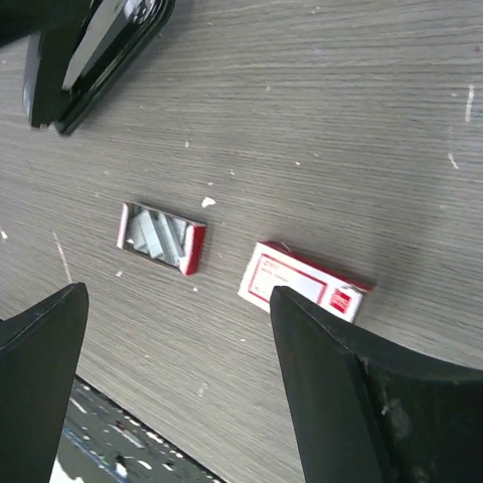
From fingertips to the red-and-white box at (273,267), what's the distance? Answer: 100 millimetres.
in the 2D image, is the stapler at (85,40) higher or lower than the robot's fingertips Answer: Higher.
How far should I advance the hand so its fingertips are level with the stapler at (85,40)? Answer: 195 millimetres.
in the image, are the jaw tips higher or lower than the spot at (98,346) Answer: Higher.
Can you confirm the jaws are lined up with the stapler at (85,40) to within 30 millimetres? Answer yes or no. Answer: No.
